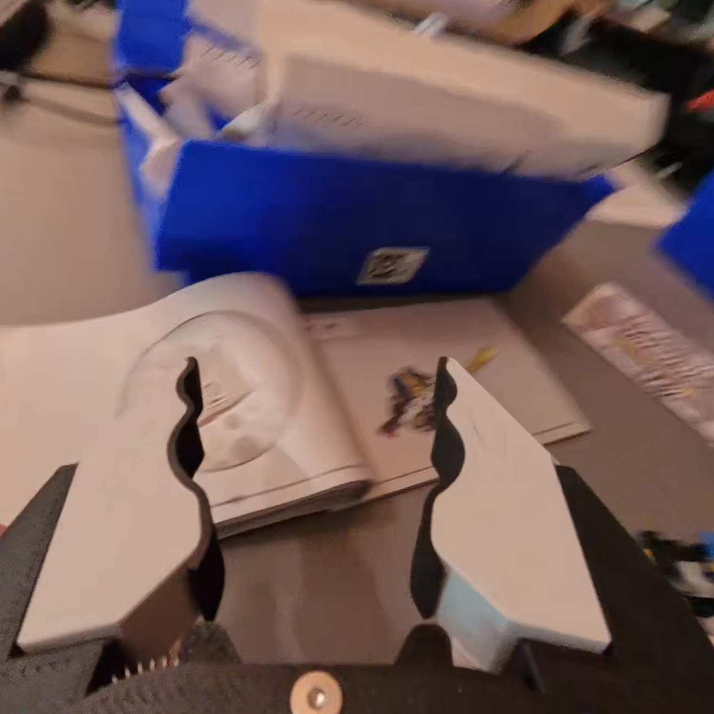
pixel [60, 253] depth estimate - 25 cm
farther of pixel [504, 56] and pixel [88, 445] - Pixel [504, 56]
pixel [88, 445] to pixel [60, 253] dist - 14 cm
